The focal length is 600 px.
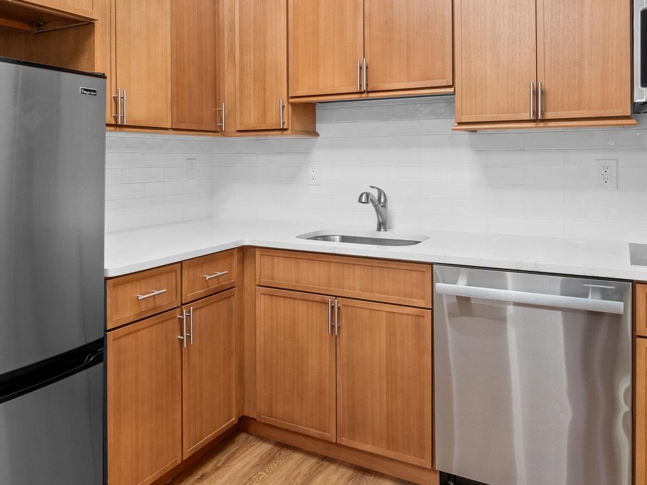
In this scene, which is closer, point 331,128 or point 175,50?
point 175,50

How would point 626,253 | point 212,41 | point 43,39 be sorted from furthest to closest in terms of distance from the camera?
1. point 212,41
2. point 626,253
3. point 43,39

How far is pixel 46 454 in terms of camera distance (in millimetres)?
1780

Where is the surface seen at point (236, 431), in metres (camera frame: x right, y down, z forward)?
(-0.43, 0.88, 2.99)

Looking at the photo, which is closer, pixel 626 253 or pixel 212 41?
pixel 626 253

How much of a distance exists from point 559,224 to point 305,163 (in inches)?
50.2

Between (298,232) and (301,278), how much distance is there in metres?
0.48

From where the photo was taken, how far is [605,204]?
2719 mm

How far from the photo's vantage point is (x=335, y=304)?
2.63 m

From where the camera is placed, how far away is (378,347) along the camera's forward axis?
2585 mm

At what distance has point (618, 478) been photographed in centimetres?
226

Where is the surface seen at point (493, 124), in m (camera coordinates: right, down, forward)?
(0.70, -0.51, 2.59)

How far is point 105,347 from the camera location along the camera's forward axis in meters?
2.00

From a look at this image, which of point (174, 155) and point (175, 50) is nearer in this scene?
point (175, 50)

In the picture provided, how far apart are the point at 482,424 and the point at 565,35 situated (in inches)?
60.0

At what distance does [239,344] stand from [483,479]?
1108 mm

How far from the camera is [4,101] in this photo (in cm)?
150

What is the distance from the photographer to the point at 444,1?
2592 millimetres

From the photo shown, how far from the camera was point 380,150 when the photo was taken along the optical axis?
3.11 m

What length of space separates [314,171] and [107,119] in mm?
1260

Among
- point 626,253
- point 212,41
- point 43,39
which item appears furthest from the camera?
point 212,41

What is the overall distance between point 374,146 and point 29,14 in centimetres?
180

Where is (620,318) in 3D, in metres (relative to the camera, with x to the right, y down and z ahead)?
(0.96, 0.23, 2.17)
